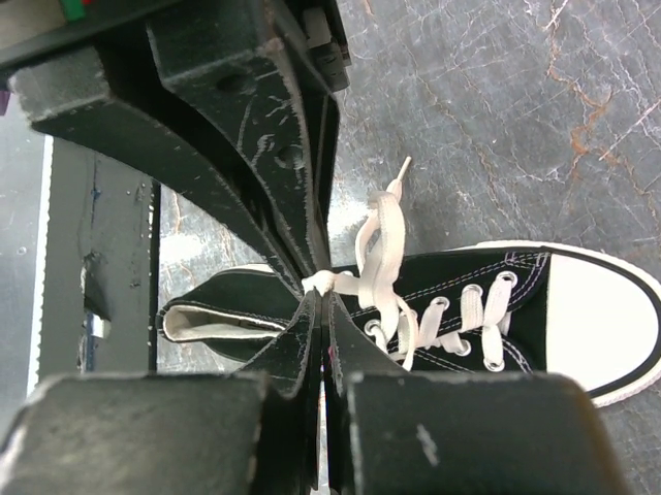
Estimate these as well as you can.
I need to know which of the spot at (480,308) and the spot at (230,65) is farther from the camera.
spot at (480,308)
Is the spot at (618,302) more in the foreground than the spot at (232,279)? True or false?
true
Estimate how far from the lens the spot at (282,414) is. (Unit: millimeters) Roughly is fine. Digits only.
43
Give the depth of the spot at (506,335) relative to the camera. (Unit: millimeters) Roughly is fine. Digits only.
191
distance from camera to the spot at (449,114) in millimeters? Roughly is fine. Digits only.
257
